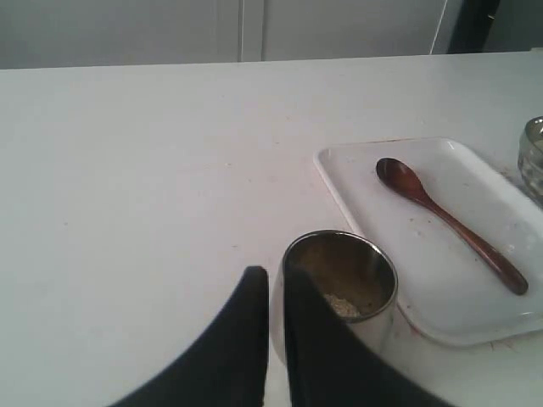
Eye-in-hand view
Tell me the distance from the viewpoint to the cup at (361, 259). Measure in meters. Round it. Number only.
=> 0.33
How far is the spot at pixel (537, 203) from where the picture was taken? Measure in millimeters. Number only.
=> 493
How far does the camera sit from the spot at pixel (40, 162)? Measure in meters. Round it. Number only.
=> 0.51
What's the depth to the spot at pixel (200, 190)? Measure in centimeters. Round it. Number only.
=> 49
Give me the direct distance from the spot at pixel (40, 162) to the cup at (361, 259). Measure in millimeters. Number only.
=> 399
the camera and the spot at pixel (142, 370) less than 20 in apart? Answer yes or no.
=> yes
